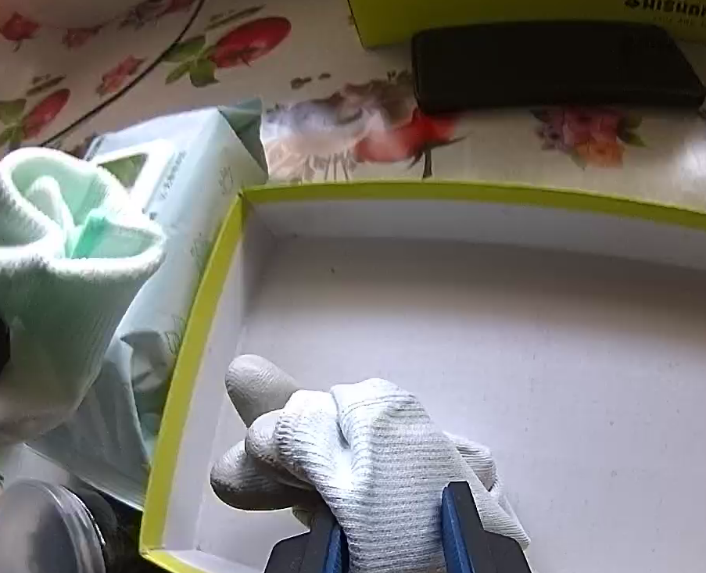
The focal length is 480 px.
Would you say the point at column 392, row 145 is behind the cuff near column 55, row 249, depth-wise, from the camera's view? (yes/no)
yes

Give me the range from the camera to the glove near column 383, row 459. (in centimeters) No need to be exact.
11 centimeters

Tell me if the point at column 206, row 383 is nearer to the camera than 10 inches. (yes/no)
yes

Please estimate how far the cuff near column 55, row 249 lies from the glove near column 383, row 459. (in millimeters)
87 millimeters

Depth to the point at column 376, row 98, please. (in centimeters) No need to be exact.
26 centimeters

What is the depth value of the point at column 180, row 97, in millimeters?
320 millimeters

